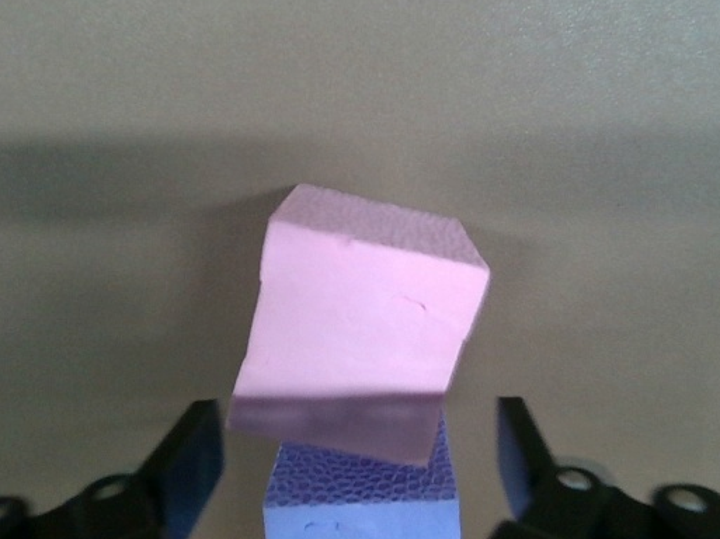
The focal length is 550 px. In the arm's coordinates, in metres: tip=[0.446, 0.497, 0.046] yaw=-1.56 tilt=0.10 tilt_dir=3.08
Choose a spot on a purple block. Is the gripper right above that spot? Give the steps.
Purple block: at (360, 498)
Where the gripper would land: (360, 411)
Offset right in the picture: about 0.001 m
Offset up in the picture: about -0.008 m
Picture right, in the arm's axes = (cos(yaw), sin(yaw)) = (cos(-1.56), sin(-1.56)) = (0.011, -1.000)
Picture up, in the arm's axes = (-sin(yaw), cos(yaw)) = (1.000, 0.011)
Move = offset right * picture right + offset up * picture up = 0.001 * (0.011, -1.000) + (-0.008) * (1.000, 0.011) = (-0.008, -0.001) m
Goal = tip + move = (0.446, 0.497) + (-0.008, -0.001) = (0.438, 0.496) m
Length of the move = sqrt((-0.008)^2 + (-0.001)^2) = 0.008 m
Lined up (within 0.02 m)? 0.008 < 0.02, so yes
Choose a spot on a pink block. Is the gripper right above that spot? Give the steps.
Pink block: at (362, 322)
Where the gripper would land: (360, 411)
Offset right in the picture: about 0.002 m
Offset up in the picture: about 0.039 m
Picture right, in the arm's axes = (cos(yaw), sin(yaw)) = (cos(-1.56), sin(-1.56)) = (0.011, -1.000)
Picture up, in the arm's axes = (-sin(yaw), cos(yaw)) = (1.000, 0.011)
Move = offset right * picture right + offset up * picture up = 0.002 * (0.011, -1.000) + 0.039 * (1.000, 0.011) = (0.039, -0.002) m
Goal = tip + move = (0.446, 0.497) + (0.039, -0.002) = (0.485, 0.495) m
Length of the move = sqrt(0.039^2 + (-0.002)^2) = 0.039 m
Lined up (within 0.02 m)? 0.039 >= 0.02, so no
